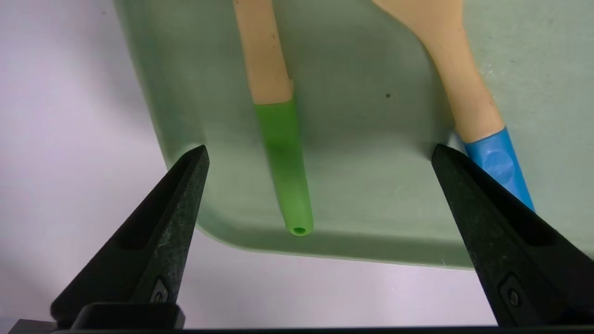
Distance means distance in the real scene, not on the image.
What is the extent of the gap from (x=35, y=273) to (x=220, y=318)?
0.149m

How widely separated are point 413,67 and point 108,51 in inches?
4.58

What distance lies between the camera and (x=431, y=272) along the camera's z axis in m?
0.183

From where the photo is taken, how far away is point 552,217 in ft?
0.468

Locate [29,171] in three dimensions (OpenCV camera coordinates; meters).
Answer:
(-0.145, 0.004, 0.163)

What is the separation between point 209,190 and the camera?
0.153m

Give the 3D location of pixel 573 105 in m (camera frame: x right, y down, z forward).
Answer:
(0.103, -0.022, 0.109)

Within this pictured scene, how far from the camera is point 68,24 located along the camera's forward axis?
0.111m

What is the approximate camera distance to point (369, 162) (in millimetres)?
134

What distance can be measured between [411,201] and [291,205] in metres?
0.059

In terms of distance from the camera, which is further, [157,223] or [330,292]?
[330,292]

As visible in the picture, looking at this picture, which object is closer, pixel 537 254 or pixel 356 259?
pixel 537 254

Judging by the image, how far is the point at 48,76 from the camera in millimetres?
125

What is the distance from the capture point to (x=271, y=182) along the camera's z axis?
0.147 m

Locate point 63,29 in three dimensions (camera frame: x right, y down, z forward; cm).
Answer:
(-8.8, -5.1, 11.3)

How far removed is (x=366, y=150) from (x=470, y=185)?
0.046m

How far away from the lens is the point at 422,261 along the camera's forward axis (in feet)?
0.510

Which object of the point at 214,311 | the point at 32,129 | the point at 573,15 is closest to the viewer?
the point at 573,15

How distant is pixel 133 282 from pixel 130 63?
0.293ft

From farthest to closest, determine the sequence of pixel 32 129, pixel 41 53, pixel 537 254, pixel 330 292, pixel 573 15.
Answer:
pixel 330 292, pixel 32 129, pixel 41 53, pixel 573 15, pixel 537 254

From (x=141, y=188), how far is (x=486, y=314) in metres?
0.239

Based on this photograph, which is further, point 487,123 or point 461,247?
point 461,247

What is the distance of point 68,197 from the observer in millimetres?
172
